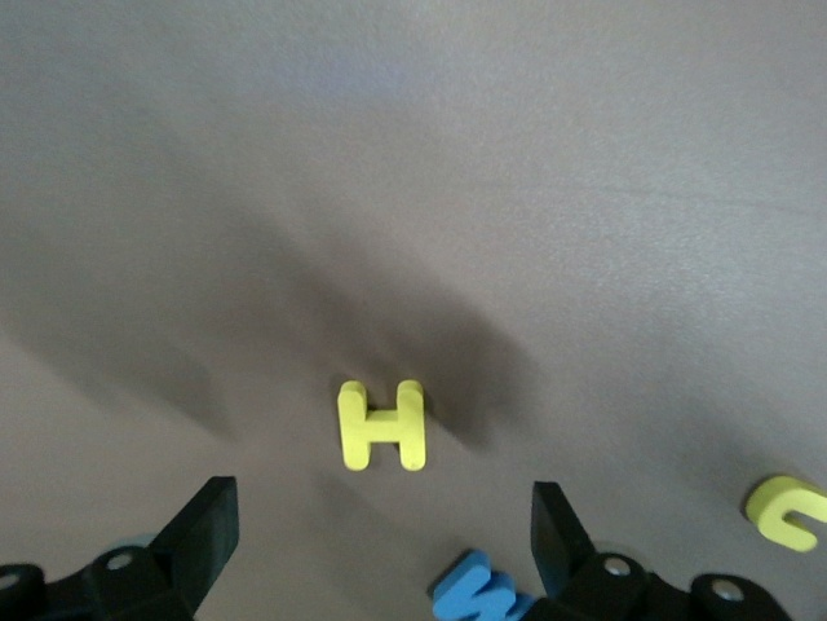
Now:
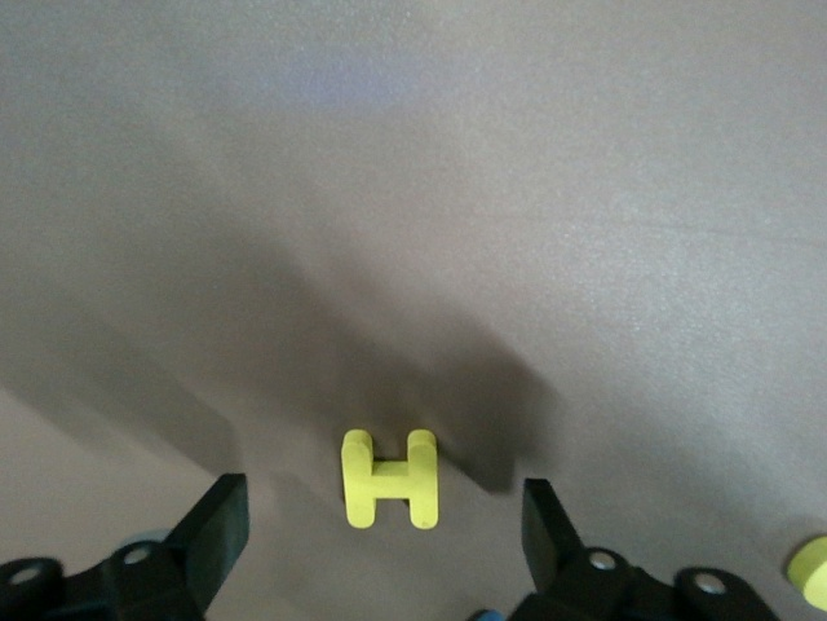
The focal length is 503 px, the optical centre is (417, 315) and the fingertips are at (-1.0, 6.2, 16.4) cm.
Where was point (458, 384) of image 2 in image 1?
[441, 338]
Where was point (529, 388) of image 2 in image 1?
[503, 340]
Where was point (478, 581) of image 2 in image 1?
[464, 521]
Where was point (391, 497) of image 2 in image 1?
[383, 441]
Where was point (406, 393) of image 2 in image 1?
[394, 349]
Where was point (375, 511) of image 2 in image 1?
[369, 454]
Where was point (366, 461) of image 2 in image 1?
[360, 407]
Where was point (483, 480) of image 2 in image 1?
[467, 426]
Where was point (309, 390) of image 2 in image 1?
[306, 345]
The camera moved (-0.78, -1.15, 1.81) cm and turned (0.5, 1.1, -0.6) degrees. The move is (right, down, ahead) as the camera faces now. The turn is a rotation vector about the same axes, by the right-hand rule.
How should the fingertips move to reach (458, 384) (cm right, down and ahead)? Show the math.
Match in image 1: (441, 338)
Lens distortion: small
Corrected for the turn = (441, 338) rotated by (-0.5, -1.1, 0.6) degrees = (431, 343)
Parallax in y = 343 - 384 = -41 px
Pixels from centre = 343 - 315 = 28 px
Depth = (focal length · move down - pixels from centre · move ahead) / parallax = (503 · (-1.15) - 28 · 1.81) / (-41) = (-578.45 - 50.68) / (-41) = -629.13 / (-41) = 15.3 cm
Right of the camera = (x - centre x) · depth / focal length = (458 - 417) · 15.3 / 503 = 1.2 cm
Down from the camera = (y - centre y) · depth / focal length = (384 - 315) · 15.3 / 503 = 2.1 cm
Offset = (right, down, depth) - fingertips = (1.2, 2.1, 15.3) - (-1.0, 6.2, 16.4) = (2.2, -4.1, -1.1) cm
Between the fingers? no
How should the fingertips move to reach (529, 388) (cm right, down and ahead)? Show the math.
Match in image 1: (503, 340)
Lens distortion: small
Corrected for the turn = (503, 340) rotated by (-0.5, -1.1, 0.6) degrees = (493, 345)
Parallax in y = 345 - 388 = -43 px
Pixels from centre = 345 - 315 = 30 px
Depth = (focal length · move down - pixels from centre · move ahead) / parallax = (503 · (-1.15) - 30 · 1.81) / (-43) = (-578.45 - 54.3) / (-43) = -632.75 / (-43) = 14.7 cm
Right of the camera = (x - centre x) · depth / focal length = (529 - 417) · 14.7 / 503 = 3.3 cm
Down from the camera = (y - centre y) · depth / focal length = (388 - 315) · 14.7 / 503 = 2.1 cm
Offset = (right, down, depth) - fingertips = (3.3, 2.1, 14.7) - (-1.0, 6.2, 16.4) = (4.3, -4.1, -1.7) cm
Between the fingers? no
